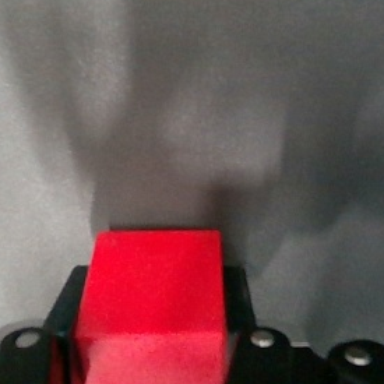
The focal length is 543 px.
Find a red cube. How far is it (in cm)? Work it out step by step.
Location: (153, 323)
Endpoints: (76, 326), (226, 326)
Span in the image = 226 − 76 = 150 px
True span ≈ 3.4 cm
Depth = focal length × true span / span in the image = 543 × 3.4 / 150 = 12.3 cm
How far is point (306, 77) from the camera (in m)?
0.130
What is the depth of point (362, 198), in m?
0.145
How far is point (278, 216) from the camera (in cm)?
15.0
